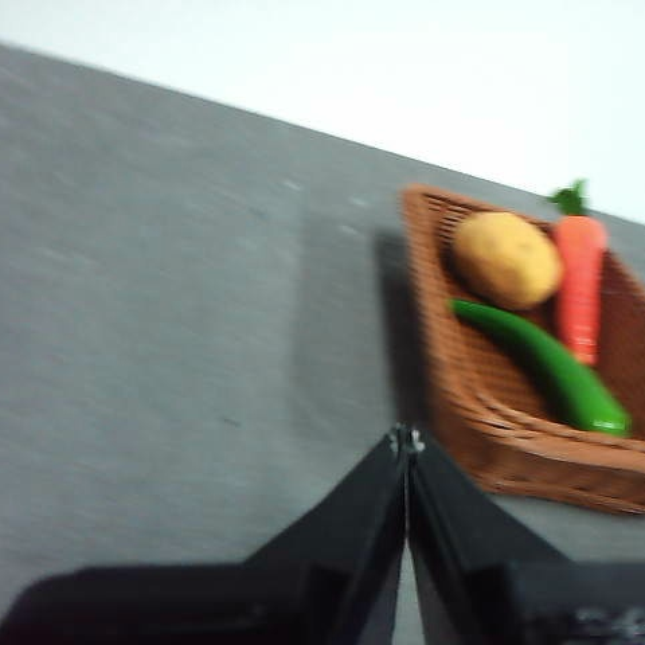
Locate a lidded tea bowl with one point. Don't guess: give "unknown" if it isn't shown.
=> unknown
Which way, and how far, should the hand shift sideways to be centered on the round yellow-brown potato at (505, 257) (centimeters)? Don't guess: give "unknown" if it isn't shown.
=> Right 6.9 centimetres
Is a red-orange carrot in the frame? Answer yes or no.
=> Yes
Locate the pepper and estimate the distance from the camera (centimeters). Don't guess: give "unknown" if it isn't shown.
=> (543, 362), 37.4 centimetres
